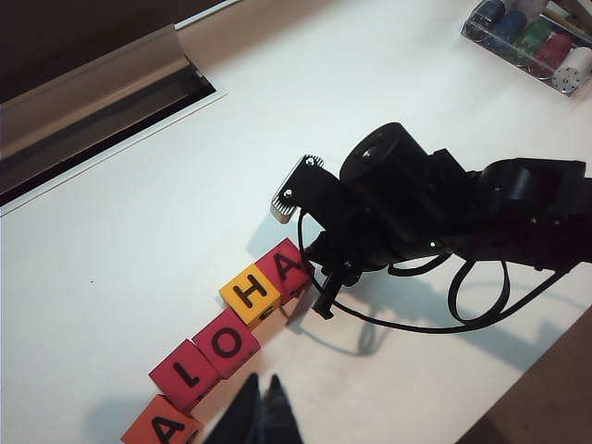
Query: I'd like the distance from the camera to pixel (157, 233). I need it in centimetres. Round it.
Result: 55
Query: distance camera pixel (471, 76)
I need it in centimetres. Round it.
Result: 68
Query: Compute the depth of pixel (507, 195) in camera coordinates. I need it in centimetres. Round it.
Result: 29
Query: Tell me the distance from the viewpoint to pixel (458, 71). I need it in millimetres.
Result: 685
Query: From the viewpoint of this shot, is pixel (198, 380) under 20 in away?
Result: Yes.
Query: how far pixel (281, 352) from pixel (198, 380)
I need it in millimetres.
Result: 102
